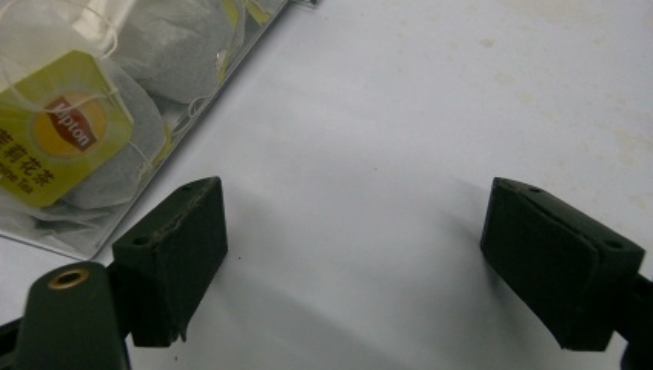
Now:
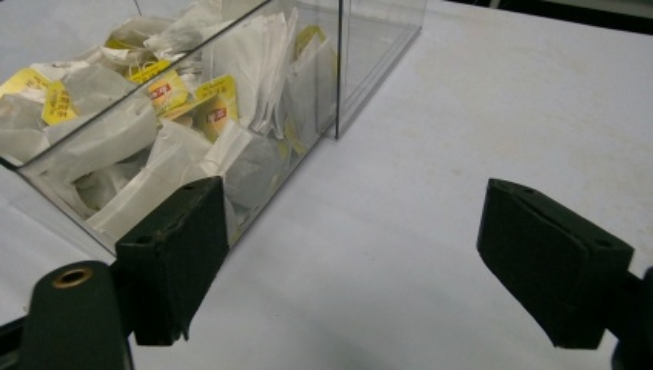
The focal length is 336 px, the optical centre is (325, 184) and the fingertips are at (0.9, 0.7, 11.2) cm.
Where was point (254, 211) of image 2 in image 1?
[195, 109]
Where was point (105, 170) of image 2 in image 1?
out of view
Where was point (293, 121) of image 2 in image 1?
out of view
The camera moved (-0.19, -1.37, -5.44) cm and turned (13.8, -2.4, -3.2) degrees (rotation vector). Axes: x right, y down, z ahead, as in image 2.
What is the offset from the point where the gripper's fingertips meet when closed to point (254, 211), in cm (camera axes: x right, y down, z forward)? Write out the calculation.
In image 1: (195, 109)
Lens distortion: small
Without the rotation = (195, 109) rotated by (-13.8, 2.4, 3.2) degrees = (216, 185)
Disparity in x = 216 − 254 = -38 px
Pixels from centre = 216 − 325 = -109 px
Depth = (focal length × move right − pixels from centre × move ahead) / disparity = (336 × (-0.19) − (-109) × (-5.44)) / (-38) = (-63.84 − 592.96) / (-38) = -656.8 / (-38) = 17.3 cm
Right of the camera = (x − centre x) × depth / focal length = (254 − 325) × 17.3 / 336 = -3.7 cm
Down from the camera = (y − centre y) × depth / focal length = (211 − 184) × 17.3 / 336 = 1.4 cm
From the fingertips = (right, down, depth) − fingertips = (-3.7, 1.4, 17.3) − (0.9, 0.7, 11.2) = (-4.6, 0.7, 6.1) cm
Between the fingers? no
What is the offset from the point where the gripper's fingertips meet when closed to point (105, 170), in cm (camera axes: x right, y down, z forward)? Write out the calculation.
In image 1: out of view, so can't triangulate
Depth ≈ 12.9 cm
Right of the camera = (x − centre x) × depth / focal length = (105 − 325) × 12.9 / 336 = -8.4 cm
Down from the camera = (y − centre y) × depth / focal length = (170 − 184) × 12.9 / 336 = -0.5 cm
From the fingertips = (right, down, depth) − fingertips = (-8.4, -0.5, 12.9) − (0.9, 0.7, 11.2) = (-9.3, -1.2, 1.7) cm
Between the fingers? no
